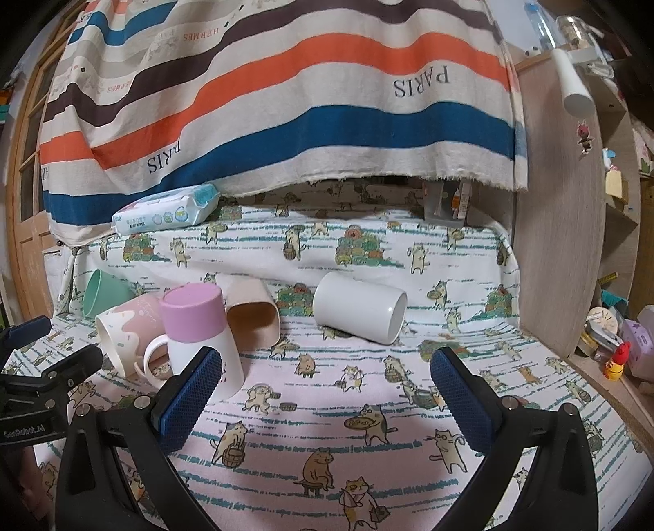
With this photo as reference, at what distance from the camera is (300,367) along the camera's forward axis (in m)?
0.28

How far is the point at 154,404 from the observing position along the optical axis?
0.06 meters

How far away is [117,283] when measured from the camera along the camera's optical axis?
0.34 meters

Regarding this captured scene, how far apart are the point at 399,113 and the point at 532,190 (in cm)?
26.7

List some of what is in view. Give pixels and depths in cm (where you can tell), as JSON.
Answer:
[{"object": "green cup", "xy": [102, 292]}, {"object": "pink-and-cream mug", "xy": [127, 327], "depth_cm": 20.6}, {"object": "white cup", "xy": [360, 313], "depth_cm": 31.4}, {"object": "beige cup", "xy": [254, 315], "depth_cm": 35.6}]

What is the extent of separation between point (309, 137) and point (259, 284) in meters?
0.23

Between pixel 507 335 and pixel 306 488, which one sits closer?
pixel 306 488

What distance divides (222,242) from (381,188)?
1.132 ft

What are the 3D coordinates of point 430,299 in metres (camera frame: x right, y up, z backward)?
(0.177, -0.041, -0.406)

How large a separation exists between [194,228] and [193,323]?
0.769 feet

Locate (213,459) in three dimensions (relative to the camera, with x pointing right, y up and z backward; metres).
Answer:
(-0.091, -0.147, -0.145)

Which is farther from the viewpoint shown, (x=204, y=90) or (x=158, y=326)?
(x=204, y=90)

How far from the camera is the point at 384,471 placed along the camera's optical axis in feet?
0.47

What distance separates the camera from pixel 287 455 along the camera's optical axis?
161 millimetres

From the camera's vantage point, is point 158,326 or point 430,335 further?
point 430,335

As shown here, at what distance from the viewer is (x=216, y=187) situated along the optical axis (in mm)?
433

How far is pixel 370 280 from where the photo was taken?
39.2 centimetres

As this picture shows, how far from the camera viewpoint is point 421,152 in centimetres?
34.5
